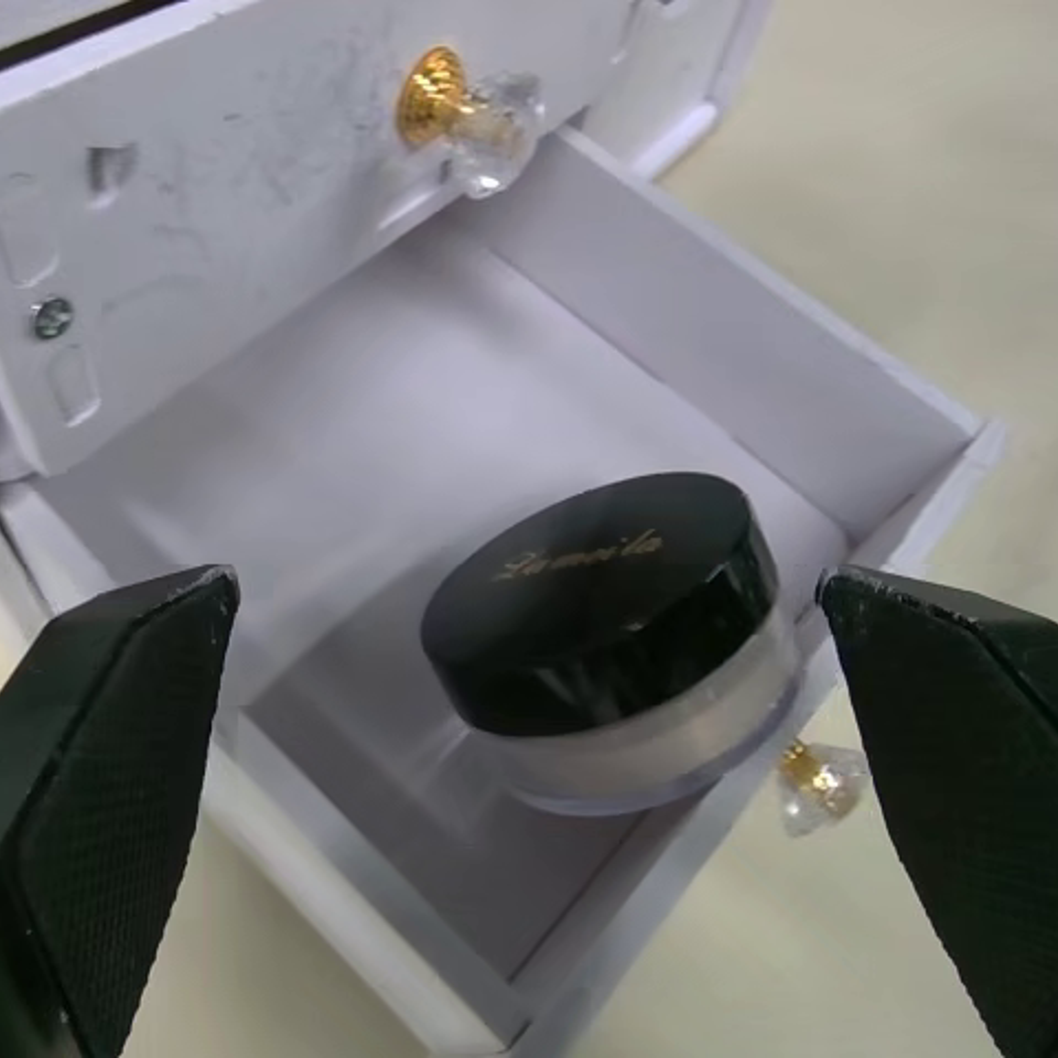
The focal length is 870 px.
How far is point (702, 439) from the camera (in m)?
0.20
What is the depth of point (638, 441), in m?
0.20
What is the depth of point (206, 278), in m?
0.12
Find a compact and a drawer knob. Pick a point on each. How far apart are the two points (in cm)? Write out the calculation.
Compact: at (609, 644), depth ≈ 11.3 cm
Drawer knob: at (486, 122), depth ≈ 13.5 cm
Offset in the image plane ≈ 8.0 cm
Depth offset = 13.5 - 11.3 = 2.2 cm
Straight-line distance = √(offset in the image plane² + depth offset²) = √(8.0² + 2.2²) = 8.3 cm
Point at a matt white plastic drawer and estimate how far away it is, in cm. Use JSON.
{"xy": [560, 340], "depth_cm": 21.3}
